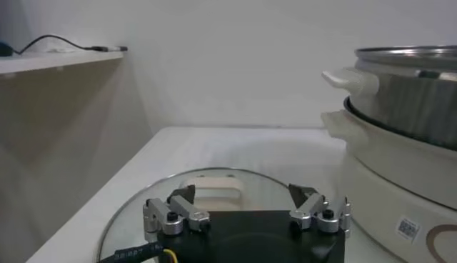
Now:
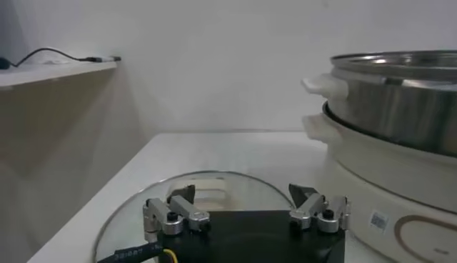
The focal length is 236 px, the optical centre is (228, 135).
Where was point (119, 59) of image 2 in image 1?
[126, 49]
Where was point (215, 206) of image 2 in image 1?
[226, 205]
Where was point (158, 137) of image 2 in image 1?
[164, 131]
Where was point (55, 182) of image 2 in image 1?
[58, 174]
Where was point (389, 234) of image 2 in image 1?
[420, 243]
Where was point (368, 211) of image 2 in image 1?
[396, 218]
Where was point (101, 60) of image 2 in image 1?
[106, 49]
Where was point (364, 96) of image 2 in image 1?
[397, 92]
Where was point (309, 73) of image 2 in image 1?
[323, 67]
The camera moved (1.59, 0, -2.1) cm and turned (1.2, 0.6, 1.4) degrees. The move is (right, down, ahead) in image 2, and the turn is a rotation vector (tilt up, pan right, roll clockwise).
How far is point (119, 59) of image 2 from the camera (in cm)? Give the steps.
Same point in image 1: (126, 49)
Lens distortion: small
With the camera's turn undone = (126, 49) rotated by (-1.2, -0.6, -1.4) degrees = (122, 57)
Shift in x = 122 - 119 = 3 px, too small to triangulate
Estimated depth ~ 64.9 cm
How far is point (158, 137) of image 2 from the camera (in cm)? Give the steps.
Same point in image 1: (164, 131)
Lens distortion: small
With the camera's turn undone = (164, 131) rotated by (-1.2, -0.6, -1.4) degrees = (161, 138)
Shift in x = 161 - 158 = 3 px, too small to triangulate
Estimated depth ~ 68.5 cm
